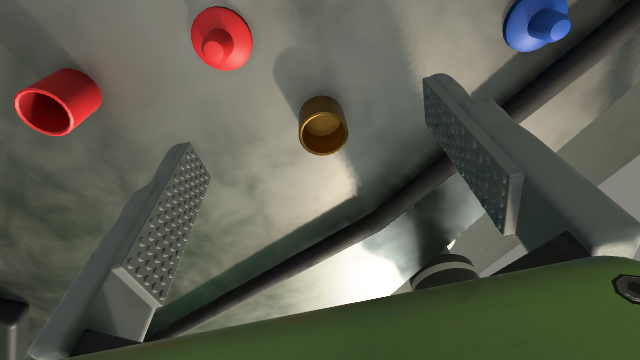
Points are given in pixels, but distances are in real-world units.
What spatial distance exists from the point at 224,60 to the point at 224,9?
3.9cm

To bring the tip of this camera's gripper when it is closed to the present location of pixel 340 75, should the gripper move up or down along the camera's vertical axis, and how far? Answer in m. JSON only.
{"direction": "up", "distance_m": 0.072}

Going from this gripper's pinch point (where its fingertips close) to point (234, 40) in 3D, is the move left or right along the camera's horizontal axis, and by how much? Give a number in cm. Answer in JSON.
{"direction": "left", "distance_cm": 6.2}

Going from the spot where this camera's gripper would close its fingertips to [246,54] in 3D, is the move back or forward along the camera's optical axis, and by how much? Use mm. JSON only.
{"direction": "forward", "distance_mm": 116}

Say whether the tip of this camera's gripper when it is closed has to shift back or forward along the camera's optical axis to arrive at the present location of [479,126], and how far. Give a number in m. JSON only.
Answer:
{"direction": "back", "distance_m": 0.049}

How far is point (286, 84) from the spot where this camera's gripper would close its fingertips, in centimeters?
15.7

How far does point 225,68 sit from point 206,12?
0.043 meters

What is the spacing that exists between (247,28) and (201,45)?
0.040m

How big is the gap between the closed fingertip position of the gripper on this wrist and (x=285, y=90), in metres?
0.159

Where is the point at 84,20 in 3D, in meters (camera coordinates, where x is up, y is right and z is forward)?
(0.124, -0.183, 0.247)

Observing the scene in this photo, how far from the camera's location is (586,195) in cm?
6.6

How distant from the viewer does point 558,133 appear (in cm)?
33.3

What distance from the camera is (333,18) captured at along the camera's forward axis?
0.838 ft

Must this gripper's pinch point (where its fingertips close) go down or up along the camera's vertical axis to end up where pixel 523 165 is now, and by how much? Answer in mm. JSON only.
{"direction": "down", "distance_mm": 18}

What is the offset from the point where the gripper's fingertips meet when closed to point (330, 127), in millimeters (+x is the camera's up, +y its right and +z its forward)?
(30, 16, 166)

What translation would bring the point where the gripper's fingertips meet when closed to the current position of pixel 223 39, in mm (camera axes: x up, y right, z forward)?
(81, -65, 87)

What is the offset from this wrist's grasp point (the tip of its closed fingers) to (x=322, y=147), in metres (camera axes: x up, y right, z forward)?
(0.009, 0.008, 0.154)

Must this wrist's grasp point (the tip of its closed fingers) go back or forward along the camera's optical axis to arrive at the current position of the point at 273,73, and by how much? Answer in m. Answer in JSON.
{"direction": "forward", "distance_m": 0.135}

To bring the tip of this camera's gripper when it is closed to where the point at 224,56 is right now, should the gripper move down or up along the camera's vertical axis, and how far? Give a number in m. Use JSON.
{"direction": "up", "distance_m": 0.070}

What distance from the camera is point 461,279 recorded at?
1.584 feet
